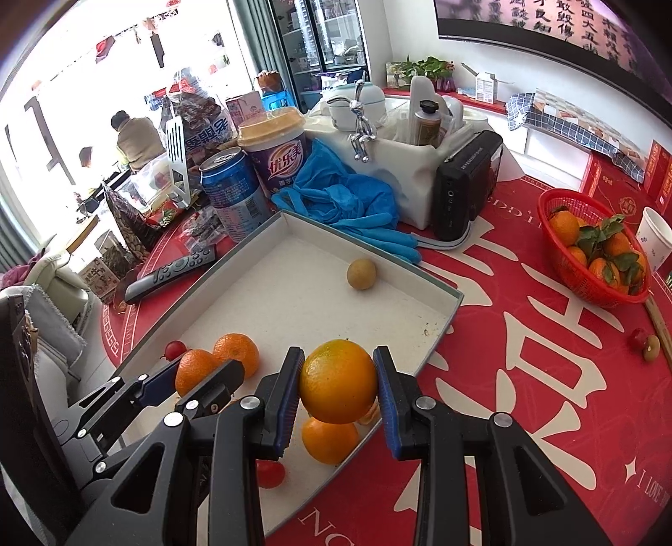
Work out how far point [502, 472] is from the camera's viewpoint. [millimetres] Reply in plain English.
=> Its depth is about 44 millimetres.
Work out how far point [296, 253] is from the camera's viewpoint. [millimetres] Reply in plain English.
=> Its depth is about 273 millimetres.
Work out how far point [287, 313] is from the camera's viewpoint. [millimetres] Reply in plain English.
=> Its depth is about 229 millimetres.
Work out how far point [484, 402] is from the camera's viewpoint. [millimetres] Reply in plain English.
=> Its depth is about 154 millimetres.
Work out how far point [498, 398] is from the camera's viewpoint. [millimetres] Reply in plain English.
=> Its depth is about 152 millimetres.
